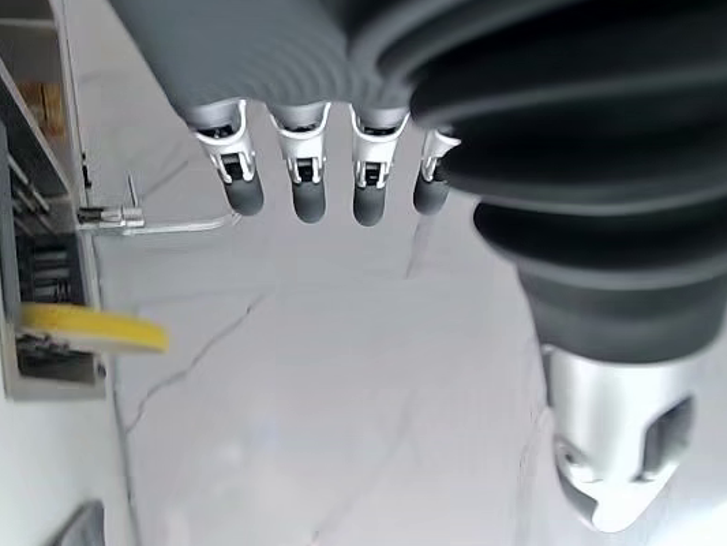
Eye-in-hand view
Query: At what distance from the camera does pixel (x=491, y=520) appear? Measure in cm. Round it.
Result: It's about 88 cm away.
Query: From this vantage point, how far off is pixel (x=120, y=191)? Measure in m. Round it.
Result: Maybe 0.83 m.
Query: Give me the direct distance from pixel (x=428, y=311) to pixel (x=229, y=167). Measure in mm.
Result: Close to 830 mm.
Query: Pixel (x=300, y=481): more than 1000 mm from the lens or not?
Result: Nope.
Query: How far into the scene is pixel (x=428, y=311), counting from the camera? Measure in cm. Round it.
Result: Somewhere near 96 cm.
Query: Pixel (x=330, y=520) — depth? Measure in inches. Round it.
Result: 31 in.
